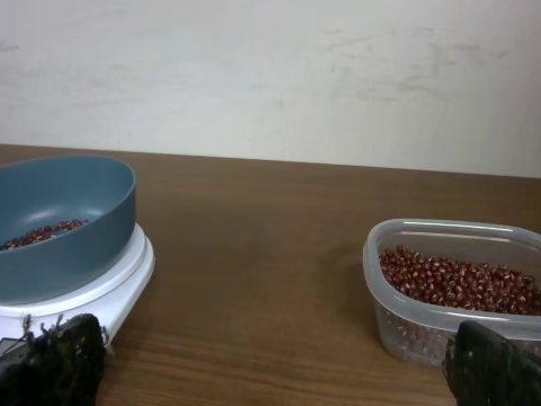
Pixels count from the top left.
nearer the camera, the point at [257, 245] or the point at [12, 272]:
point at [12, 272]
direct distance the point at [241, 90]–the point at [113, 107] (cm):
23.0
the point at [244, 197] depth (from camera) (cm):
52.0
